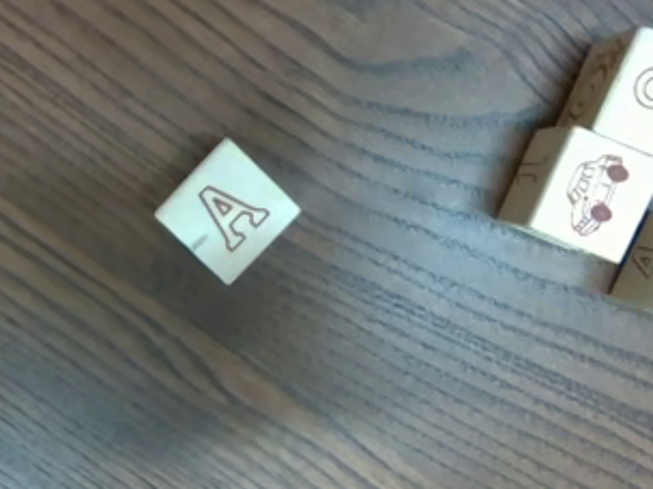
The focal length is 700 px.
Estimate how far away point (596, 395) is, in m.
0.235
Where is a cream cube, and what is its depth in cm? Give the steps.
Position in the image: (585, 185)
Edges: (522, 164), (640, 216)
Size in pixels = sqrt((640 - 522)^2 + (216 - 164)^2) = 129 px
True size: about 3.6 cm
Depth = focal length * true size / size in pixels = 700 * 3.6 / 129 = 19.5 cm
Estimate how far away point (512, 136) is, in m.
0.219
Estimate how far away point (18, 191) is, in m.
0.222
